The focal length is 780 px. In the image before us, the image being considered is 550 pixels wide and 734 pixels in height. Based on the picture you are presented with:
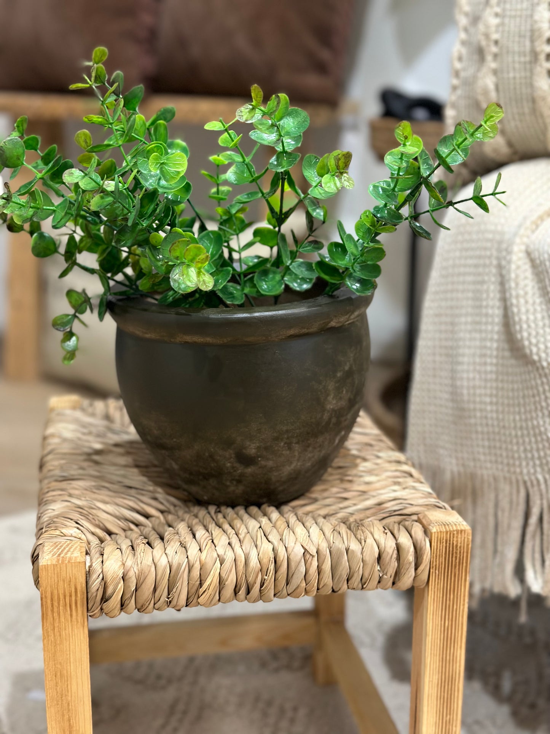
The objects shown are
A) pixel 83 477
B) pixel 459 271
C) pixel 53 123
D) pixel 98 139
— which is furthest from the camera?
pixel 53 123

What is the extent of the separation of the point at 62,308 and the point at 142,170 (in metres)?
1.31

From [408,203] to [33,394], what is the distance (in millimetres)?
1432

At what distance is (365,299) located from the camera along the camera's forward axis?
0.55 metres

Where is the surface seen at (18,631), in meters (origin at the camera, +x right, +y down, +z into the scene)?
(-0.31, 0.32, 0.94)

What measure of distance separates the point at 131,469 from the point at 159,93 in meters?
1.18

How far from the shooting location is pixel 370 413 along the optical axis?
139cm

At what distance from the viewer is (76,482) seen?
0.59 meters

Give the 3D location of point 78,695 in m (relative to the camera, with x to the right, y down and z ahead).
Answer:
(-0.13, 0.21, 0.49)

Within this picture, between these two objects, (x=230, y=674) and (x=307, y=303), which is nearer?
(x=307, y=303)

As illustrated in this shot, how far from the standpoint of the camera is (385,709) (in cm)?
69

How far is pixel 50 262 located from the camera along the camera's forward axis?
1.71 meters

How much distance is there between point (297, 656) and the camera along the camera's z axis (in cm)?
91

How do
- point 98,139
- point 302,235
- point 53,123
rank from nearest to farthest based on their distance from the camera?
point 302,235
point 98,139
point 53,123

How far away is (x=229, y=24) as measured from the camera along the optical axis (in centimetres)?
152

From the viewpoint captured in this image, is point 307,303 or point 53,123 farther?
point 53,123

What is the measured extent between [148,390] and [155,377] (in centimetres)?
1

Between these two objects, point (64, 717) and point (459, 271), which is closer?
point (64, 717)

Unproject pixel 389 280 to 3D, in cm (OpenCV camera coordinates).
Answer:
(27, -21, 186)

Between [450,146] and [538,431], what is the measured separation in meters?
0.30

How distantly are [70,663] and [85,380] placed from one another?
1252 mm

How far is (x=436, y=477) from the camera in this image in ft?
2.57

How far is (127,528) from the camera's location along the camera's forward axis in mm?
540
